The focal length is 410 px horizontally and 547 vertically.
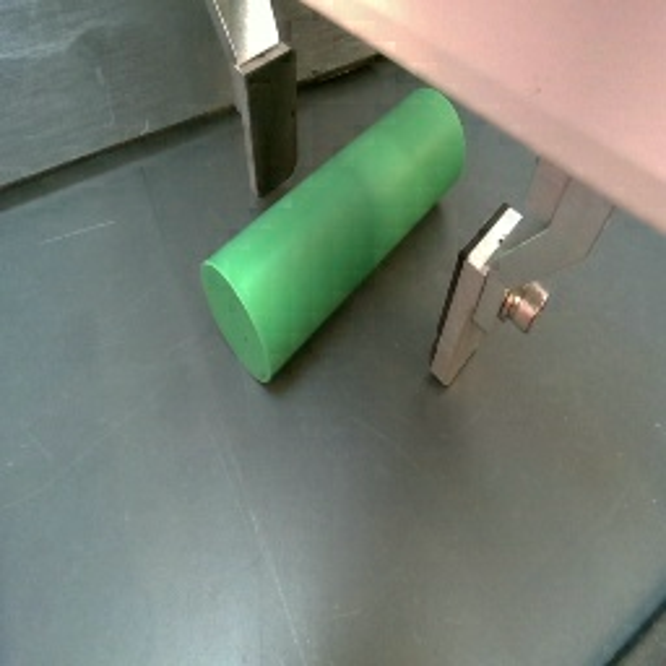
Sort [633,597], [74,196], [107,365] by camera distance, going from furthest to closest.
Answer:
[74,196] > [107,365] > [633,597]

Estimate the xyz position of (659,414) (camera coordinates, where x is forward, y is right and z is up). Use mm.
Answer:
(124, 103, -18)

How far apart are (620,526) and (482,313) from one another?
2.22 inches

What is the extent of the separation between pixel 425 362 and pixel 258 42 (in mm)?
103

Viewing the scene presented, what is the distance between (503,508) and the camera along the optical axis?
11.1 centimetres

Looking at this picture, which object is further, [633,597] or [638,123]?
[633,597]

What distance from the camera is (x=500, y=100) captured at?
0.214 ft

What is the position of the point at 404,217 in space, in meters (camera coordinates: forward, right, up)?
(0.136, 0.027, 0.030)

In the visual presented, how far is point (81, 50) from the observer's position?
174 millimetres

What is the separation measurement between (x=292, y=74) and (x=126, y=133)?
0.271 ft

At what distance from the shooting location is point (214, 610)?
0.101 metres

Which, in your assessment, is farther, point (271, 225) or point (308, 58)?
point (308, 58)

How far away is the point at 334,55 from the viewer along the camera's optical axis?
0.691 ft

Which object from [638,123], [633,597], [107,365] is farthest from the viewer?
[107,365]

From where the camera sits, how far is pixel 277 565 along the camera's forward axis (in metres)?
0.106

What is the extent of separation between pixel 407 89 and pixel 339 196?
0.111 m

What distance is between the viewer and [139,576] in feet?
0.344

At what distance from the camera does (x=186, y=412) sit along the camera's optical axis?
127mm

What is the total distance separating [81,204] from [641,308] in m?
0.224

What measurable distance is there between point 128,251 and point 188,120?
0.061 metres

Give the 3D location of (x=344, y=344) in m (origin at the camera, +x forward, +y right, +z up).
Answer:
(0.138, 0.007, -0.002)

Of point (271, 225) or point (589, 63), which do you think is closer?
point (589, 63)

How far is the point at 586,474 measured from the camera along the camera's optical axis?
0.115 metres
